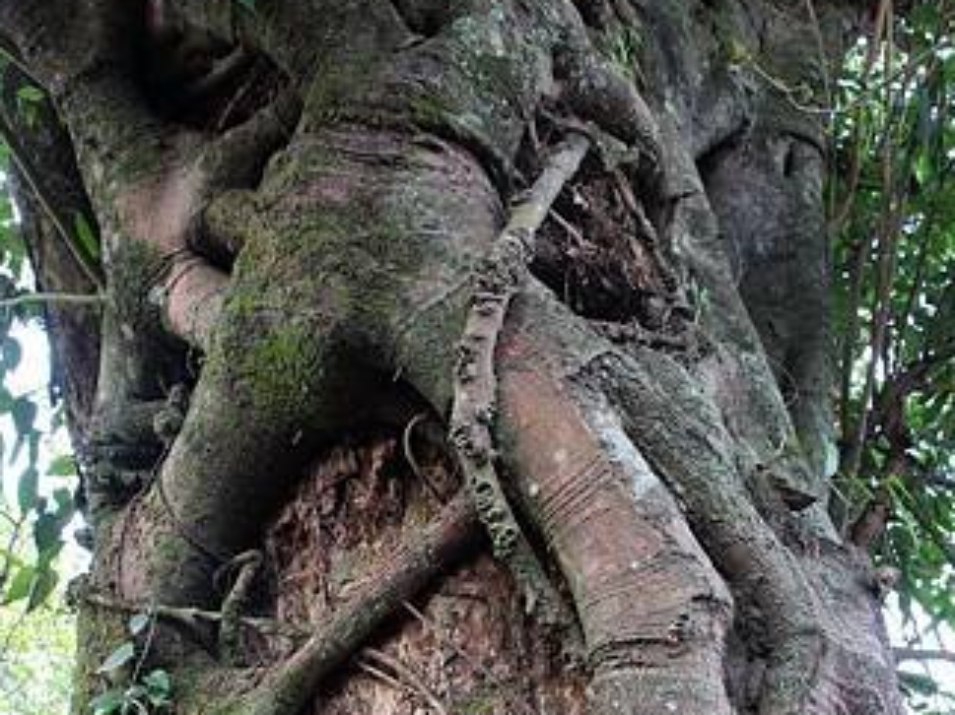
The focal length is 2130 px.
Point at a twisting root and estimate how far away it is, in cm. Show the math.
Position in the image: (480, 358)
Opposite edges: (527, 595), (557, 146)
Size in pixels = sqrt((557 - 527)^2 + (595 - 146)^2) = 450 px
Actual size ≈ 50.1 cm
Depth = focal length * actual size / size in pixels = 2130 * 50.1 / 450 = 237.1 cm
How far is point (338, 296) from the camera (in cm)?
248.5
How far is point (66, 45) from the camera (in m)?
3.006
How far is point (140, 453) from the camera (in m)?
2.853
